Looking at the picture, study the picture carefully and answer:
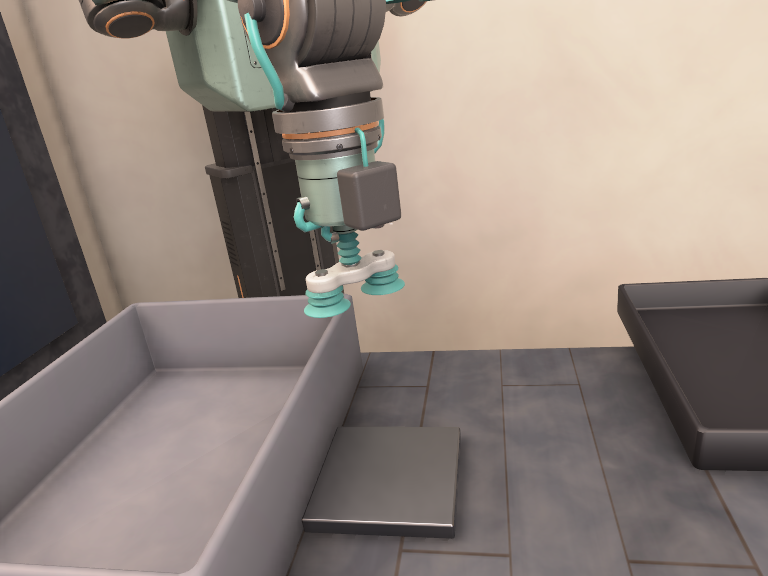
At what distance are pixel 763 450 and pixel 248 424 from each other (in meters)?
0.46

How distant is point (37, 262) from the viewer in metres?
1.13

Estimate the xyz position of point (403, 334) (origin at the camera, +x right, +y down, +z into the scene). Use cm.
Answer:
(6.3, 14.9, 179.7)

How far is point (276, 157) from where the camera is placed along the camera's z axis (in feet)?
3.64

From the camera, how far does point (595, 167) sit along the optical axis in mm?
1500

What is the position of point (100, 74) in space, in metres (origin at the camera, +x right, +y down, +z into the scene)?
(-0.820, -0.617, 1.621)

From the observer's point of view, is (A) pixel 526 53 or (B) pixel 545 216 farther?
(B) pixel 545 216

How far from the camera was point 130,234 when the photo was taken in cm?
181.5

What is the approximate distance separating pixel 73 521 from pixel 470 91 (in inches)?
52.09

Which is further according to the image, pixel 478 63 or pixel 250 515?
pixel 478 63

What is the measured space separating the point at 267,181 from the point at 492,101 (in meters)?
0.69

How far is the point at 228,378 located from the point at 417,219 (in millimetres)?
1053

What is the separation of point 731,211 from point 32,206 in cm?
166.8

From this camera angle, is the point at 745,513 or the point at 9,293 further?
the point at 9,293

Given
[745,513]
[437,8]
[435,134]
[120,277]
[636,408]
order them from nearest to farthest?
[745,513]
[636,408]
[437,8]
[435,134]
[120,277]

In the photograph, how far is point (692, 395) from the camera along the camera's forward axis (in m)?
0.54

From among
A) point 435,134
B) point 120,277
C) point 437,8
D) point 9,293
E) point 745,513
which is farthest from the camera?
point 120,277

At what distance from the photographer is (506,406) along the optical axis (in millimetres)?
568

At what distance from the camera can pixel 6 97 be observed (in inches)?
43.02

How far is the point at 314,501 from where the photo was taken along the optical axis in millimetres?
457

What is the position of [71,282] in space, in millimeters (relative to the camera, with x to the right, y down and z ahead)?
(-690, -12, 1238)

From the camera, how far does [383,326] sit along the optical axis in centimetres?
179.7

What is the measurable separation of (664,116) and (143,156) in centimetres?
146.9
